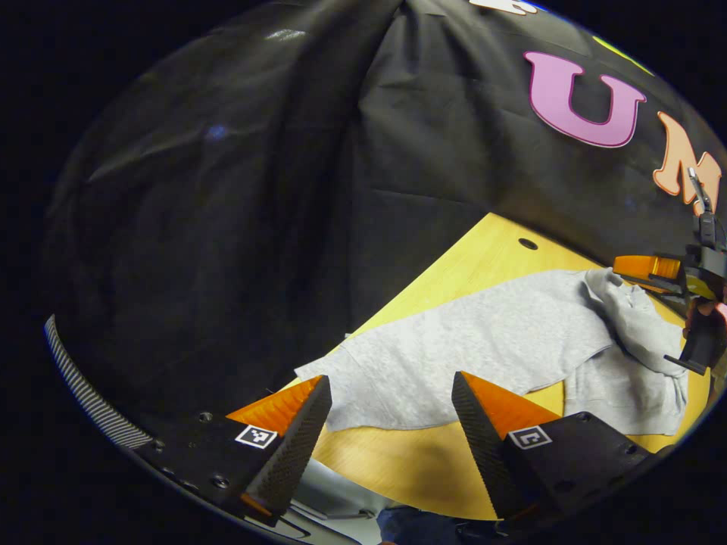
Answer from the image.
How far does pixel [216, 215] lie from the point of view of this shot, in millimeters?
316 millimeters

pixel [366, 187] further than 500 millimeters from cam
yes

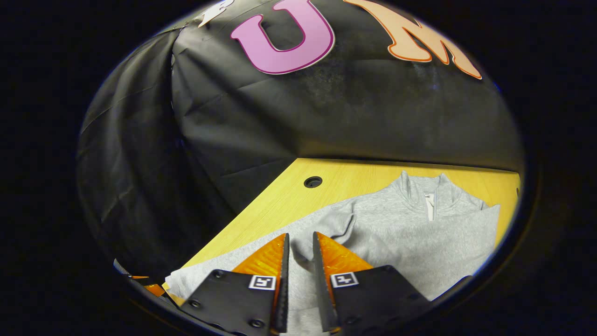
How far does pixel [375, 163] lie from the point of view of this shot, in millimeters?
391 millimeters

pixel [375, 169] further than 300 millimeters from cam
yes

